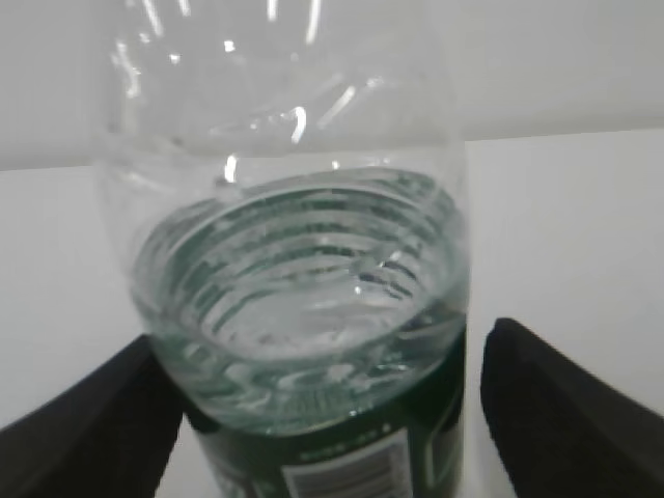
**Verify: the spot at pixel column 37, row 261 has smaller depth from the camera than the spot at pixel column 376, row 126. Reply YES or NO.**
YES.

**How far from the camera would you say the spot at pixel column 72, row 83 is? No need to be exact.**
37 centimetres.

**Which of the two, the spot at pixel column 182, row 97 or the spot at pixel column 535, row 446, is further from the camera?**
The spot at pixel column 182, row 97.

